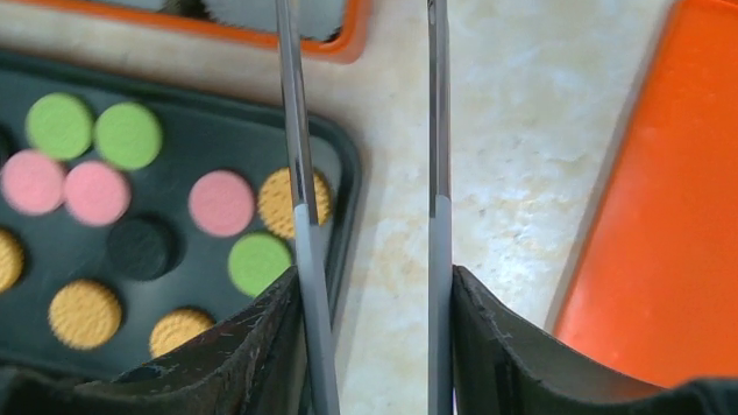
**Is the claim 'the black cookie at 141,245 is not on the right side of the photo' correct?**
yes

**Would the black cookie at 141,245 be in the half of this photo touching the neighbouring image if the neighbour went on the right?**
no

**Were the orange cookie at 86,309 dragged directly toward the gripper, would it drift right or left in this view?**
right

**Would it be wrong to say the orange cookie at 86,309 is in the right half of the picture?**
yes

